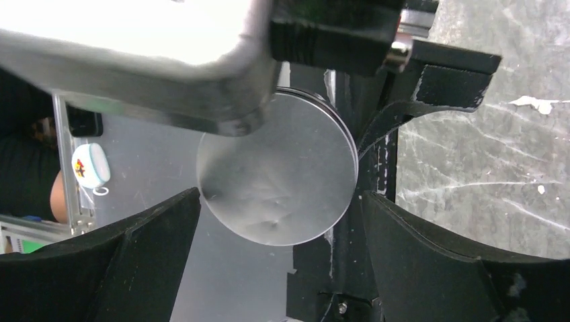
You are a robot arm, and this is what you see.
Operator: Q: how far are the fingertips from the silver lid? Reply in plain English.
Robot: The gap from the gripper tips to the silver lid is around 1.2 cm.
